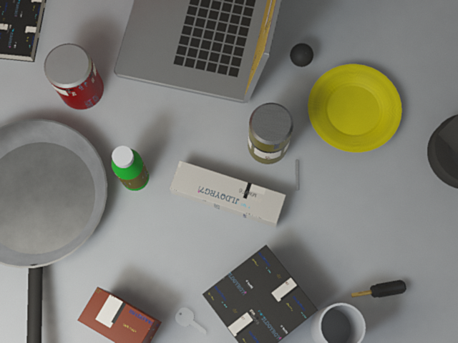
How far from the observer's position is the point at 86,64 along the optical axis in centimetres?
105.1

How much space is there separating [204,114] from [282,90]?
5.45 inches

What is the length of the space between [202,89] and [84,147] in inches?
8.51

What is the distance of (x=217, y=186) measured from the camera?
1075 millimetres

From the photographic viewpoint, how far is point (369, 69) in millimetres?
1145

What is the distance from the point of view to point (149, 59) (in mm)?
1158

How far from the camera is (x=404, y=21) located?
1184 millimetres

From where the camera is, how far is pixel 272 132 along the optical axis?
100.9 cm

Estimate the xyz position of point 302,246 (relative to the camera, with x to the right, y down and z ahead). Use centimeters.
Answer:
(11.7, 11.9, 109.0)

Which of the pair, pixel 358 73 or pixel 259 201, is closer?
pixel 259 201

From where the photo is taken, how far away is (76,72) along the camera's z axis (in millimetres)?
1048

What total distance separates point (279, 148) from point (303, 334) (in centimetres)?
28.9

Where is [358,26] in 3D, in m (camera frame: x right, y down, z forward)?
(0.225, -0.252, 1.182)

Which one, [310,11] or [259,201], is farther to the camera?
[310,11]

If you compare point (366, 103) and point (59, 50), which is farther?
point (366, 103)

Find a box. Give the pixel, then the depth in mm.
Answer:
(118, 319), 972 mm

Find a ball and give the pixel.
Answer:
[301, 55]

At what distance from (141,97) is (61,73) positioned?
0.154 metres

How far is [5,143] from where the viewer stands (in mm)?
1115
